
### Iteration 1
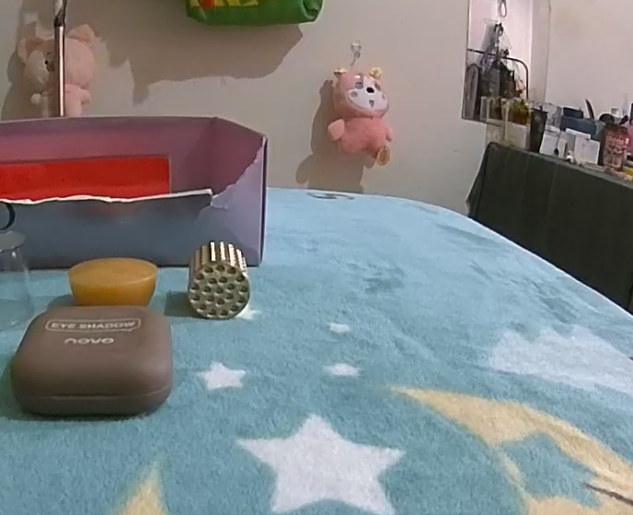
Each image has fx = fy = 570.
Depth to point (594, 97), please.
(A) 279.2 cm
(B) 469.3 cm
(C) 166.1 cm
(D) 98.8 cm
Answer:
C

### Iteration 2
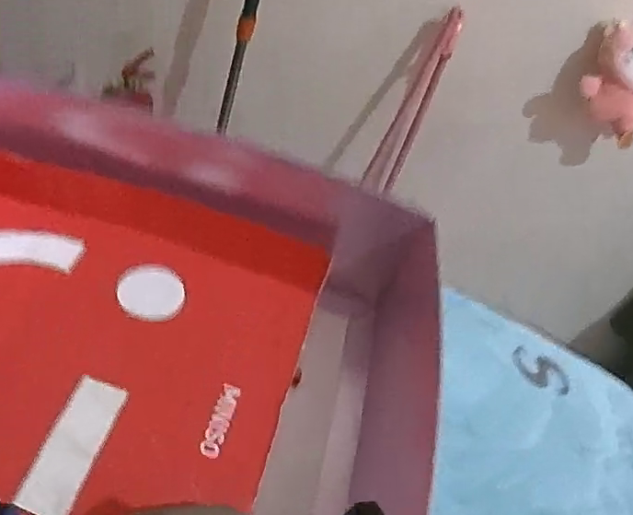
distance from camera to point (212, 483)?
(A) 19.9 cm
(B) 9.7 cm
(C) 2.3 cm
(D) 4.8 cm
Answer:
A
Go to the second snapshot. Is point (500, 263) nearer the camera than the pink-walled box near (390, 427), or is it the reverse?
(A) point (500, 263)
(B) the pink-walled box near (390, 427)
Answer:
B

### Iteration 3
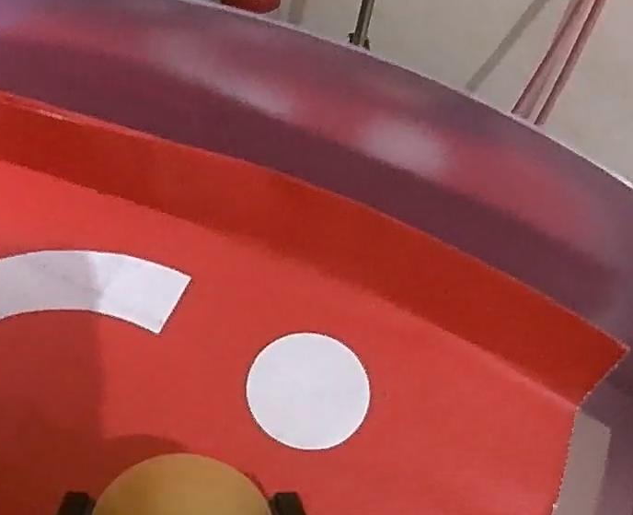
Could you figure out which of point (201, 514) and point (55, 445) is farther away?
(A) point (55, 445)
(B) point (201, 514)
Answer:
A
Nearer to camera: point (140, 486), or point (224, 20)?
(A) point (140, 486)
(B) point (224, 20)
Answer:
A
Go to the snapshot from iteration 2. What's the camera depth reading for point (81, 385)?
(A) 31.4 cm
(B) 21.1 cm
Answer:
B

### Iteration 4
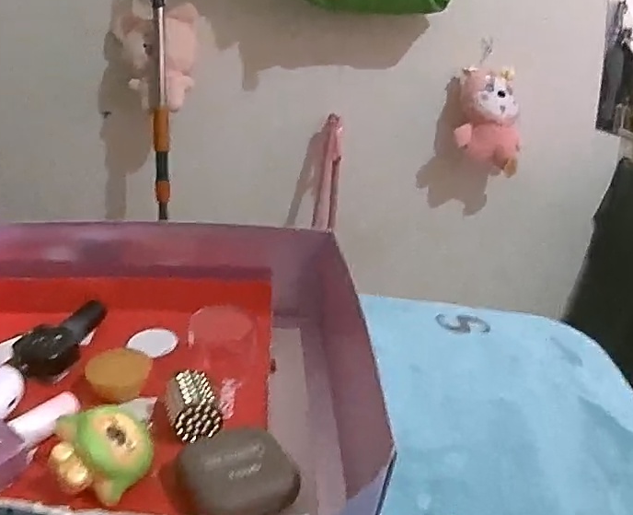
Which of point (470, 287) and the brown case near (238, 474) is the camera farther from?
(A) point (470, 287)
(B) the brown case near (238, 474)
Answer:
A
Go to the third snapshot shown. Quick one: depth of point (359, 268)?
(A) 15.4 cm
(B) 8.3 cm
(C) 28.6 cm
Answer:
A
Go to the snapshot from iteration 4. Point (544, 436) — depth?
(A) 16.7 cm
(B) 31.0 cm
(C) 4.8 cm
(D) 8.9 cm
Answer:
B
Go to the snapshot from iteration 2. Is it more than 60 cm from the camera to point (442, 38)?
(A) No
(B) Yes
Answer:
B
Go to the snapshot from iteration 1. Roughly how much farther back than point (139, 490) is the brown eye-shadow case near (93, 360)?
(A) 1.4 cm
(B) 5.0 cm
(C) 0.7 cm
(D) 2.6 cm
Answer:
D
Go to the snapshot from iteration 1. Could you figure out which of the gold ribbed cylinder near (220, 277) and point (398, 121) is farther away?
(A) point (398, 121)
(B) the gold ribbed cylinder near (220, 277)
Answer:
A
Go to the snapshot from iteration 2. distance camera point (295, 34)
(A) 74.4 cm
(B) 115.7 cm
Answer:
B
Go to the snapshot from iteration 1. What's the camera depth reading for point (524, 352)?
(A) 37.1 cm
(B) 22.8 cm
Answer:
B
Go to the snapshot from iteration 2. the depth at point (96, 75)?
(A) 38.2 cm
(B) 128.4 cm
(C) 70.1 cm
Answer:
B
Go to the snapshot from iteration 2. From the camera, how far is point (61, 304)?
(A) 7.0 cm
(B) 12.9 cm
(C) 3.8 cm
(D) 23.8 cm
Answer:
D
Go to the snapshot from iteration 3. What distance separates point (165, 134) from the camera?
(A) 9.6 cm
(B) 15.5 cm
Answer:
B
